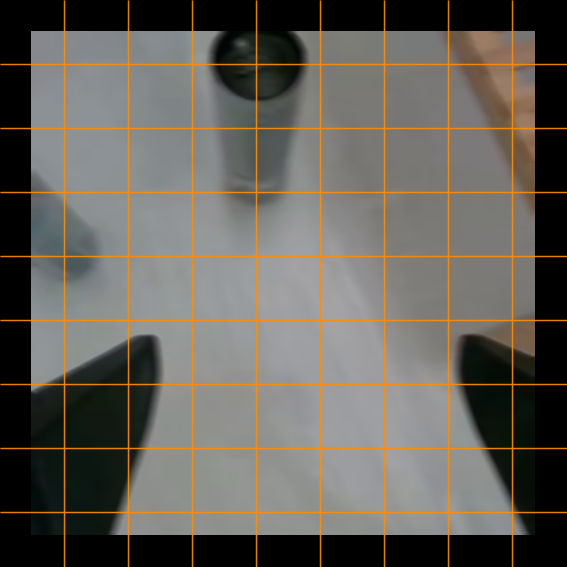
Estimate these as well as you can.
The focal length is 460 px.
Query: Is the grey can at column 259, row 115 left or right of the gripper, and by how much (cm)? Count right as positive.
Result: -1.7
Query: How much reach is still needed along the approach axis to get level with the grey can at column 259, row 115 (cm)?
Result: 19.8
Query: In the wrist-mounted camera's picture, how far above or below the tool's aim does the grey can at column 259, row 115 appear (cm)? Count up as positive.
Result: 5.5
